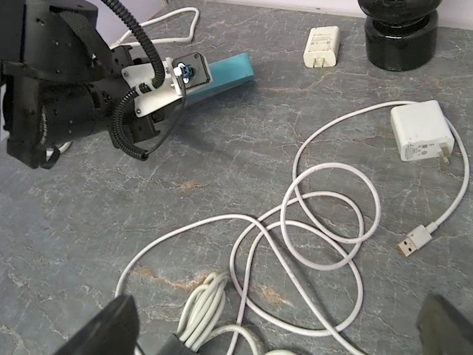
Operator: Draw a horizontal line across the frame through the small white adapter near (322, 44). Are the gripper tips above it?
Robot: no
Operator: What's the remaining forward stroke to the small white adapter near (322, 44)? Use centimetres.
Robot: 40.6 cm
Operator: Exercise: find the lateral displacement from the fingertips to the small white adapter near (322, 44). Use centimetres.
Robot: right: 6.7 cm
